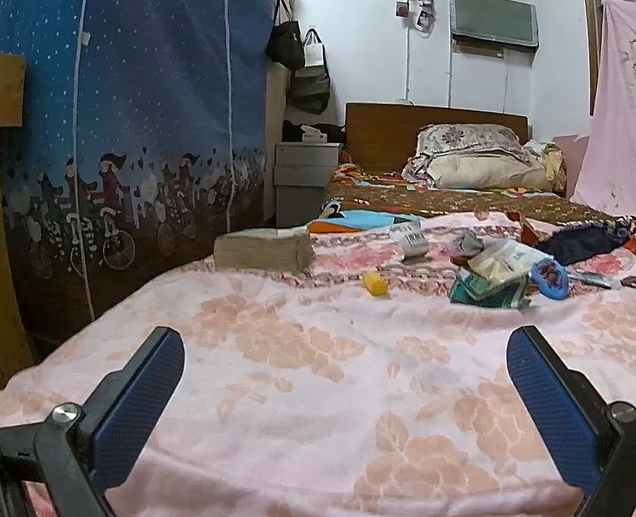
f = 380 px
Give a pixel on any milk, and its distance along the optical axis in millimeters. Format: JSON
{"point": null, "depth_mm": null}
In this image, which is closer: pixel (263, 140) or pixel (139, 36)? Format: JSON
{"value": "pixel (139, 36)"}
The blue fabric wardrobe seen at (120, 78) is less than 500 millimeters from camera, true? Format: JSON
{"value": false}
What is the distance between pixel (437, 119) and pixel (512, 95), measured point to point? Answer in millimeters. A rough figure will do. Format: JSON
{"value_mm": 706}
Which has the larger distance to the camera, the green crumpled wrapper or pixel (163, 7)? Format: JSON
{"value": "pixel (163, 7)"}
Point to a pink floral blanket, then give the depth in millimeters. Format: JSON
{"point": [347, 386], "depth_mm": 189}
